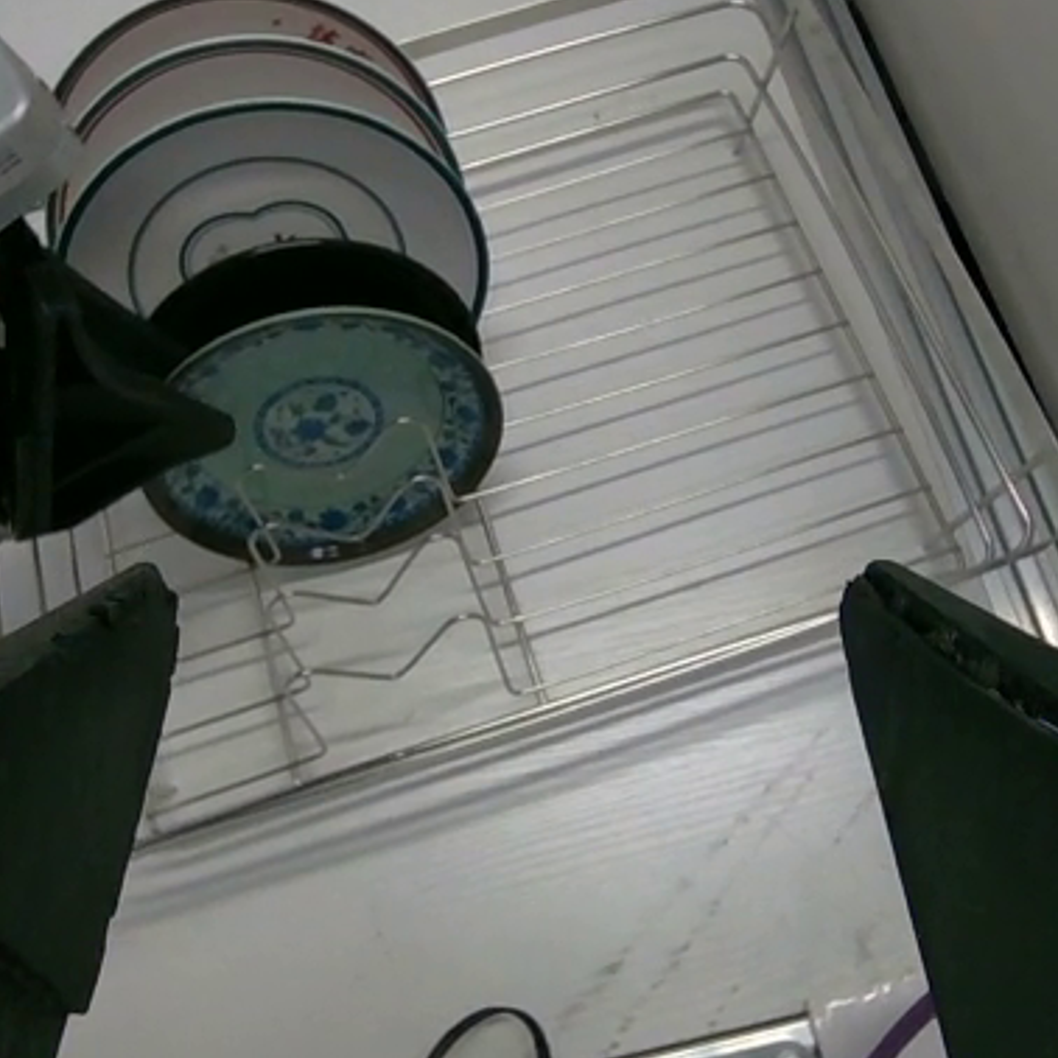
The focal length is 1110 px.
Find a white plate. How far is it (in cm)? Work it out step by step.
Position in the image: (228, 180)
Opposite edges: (74, 208), (474, 208)
Span in pixels = 474 − 74 = 400 px
Physical span ≈ 15.6 cm
Depth = focal length × physical span / span in pixels = 1110 × 15.6 / 400 = 43.3 cm
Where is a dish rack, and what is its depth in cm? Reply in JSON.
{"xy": [757, 373], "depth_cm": 53.9}
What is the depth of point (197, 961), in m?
0.45
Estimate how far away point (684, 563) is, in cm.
50.3
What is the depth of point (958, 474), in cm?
51.0
